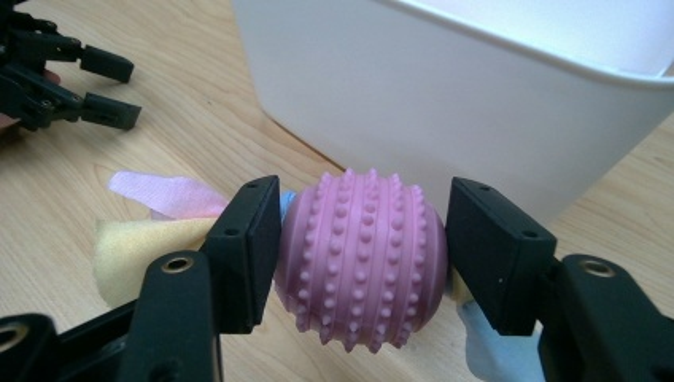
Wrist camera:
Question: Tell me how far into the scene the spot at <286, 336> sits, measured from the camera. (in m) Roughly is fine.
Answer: 0.20

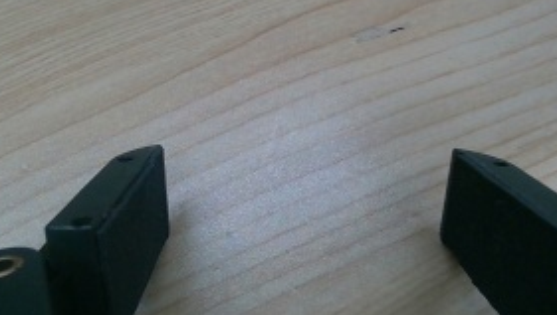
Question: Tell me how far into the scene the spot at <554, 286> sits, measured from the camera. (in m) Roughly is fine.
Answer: 0.06

